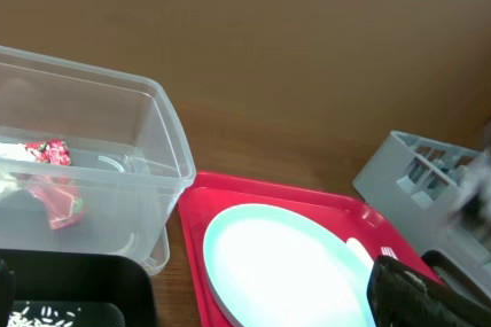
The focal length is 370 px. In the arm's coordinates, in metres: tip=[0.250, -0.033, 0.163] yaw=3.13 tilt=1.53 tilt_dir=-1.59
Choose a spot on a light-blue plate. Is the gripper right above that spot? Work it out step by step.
Light-blue plate: pixel (288, 275)
Going straight down, the gripper lands: below the picture
Gap right in the picture ≈ 0.156 m
Gap up in the picture ≈ 0.188 m
Picture right, in the arm's axes = (cos(yaw), sin(yaw)) = (cos(3.13), sin(3.13)) = (-1.000, 0.012)
Picture up, in the arm's axes = (-sin(yaw), cos(yaw)) = (-0.012, -1.000)
Move = gap right × picture right + gap up × picture up = 0.156 × (-1.000, 0.012) + 0.188 × (-0.012, -1.000) = (-0.158, -0.186) m
Goal = tip + move = (0.250, -0.033) + (-0.158, -0.186) = (0.092, -0.219) m
Length of the move = √((-0.158)² + (-0.186)²) = 0.244 m
Lined up (within 0.02 m)? 0.244 ≥ 0.02, so no
